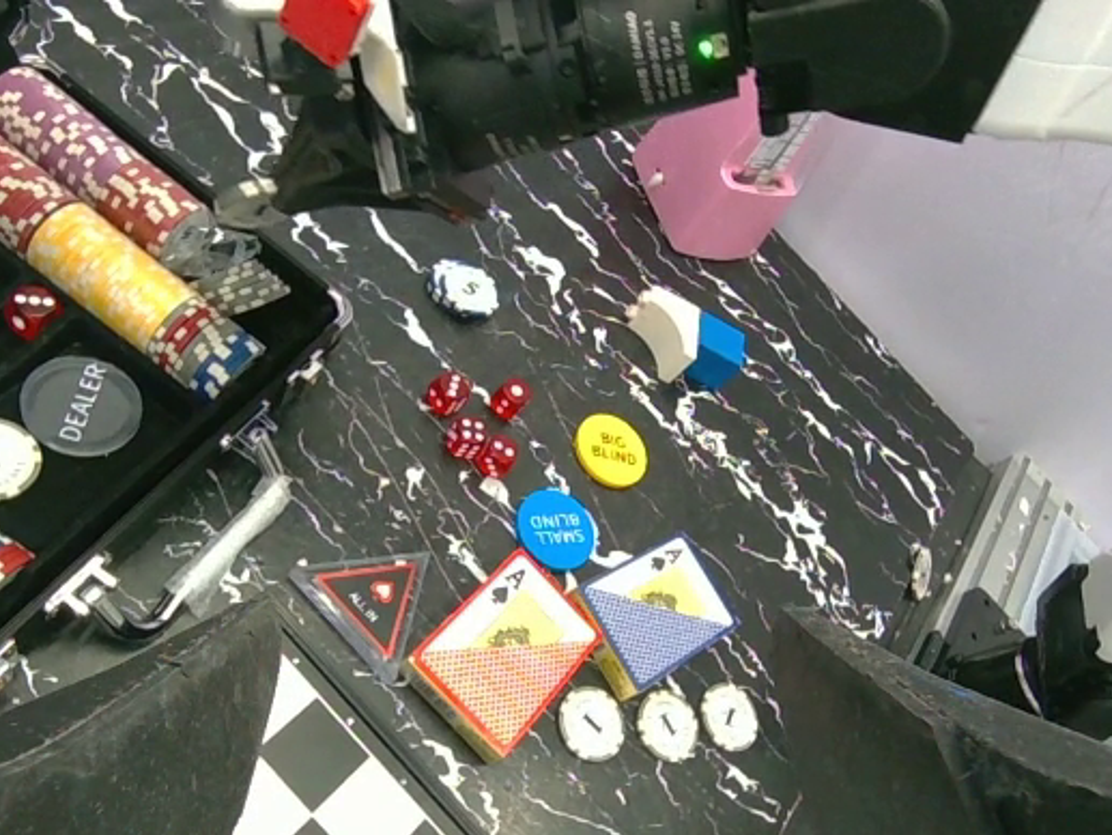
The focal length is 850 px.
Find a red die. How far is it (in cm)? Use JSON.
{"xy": [31, 306], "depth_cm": 37.4}
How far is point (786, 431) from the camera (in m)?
0.630
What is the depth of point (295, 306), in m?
0.443
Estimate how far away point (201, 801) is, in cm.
11.6
